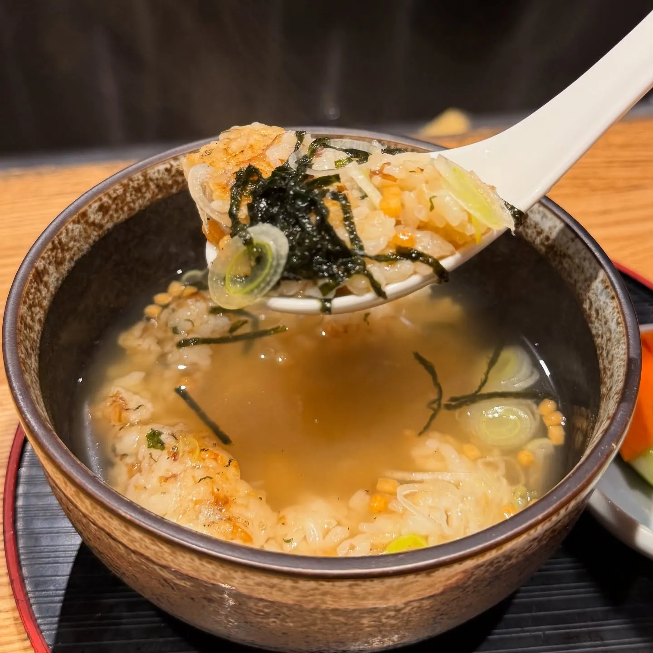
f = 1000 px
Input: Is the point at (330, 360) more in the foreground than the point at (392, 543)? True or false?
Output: False.
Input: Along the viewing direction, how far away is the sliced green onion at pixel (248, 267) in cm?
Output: 18.1 cm.
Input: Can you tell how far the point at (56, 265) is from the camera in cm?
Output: 18.6 cm.
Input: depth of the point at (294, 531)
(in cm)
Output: 18.6 cm.
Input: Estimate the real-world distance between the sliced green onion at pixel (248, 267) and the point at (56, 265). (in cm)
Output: 3.7 cm.
